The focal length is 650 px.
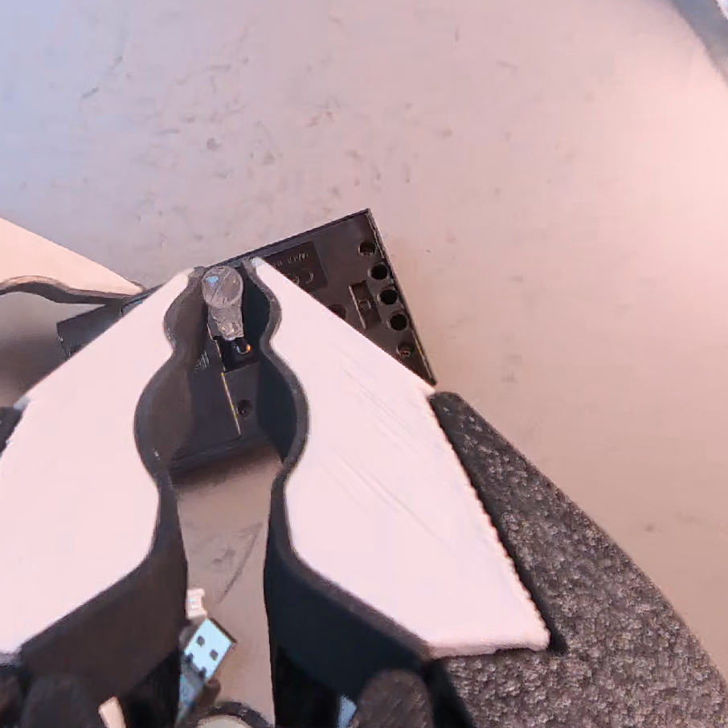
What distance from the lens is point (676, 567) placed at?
20.2cm

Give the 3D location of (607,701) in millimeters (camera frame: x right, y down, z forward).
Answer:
(21, 31, 67)

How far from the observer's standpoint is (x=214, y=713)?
189mm

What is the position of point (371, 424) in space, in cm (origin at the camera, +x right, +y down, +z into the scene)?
(0.0, 0.8, 9.4)

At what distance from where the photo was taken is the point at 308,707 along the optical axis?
0.638ft

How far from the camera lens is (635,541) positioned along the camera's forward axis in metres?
0.20

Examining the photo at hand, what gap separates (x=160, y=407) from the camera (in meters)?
0.09

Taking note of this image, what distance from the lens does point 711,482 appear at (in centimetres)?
20.6

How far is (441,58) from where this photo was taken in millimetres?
229

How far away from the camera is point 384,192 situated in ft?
0.73

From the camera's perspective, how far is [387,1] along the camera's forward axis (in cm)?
23.4
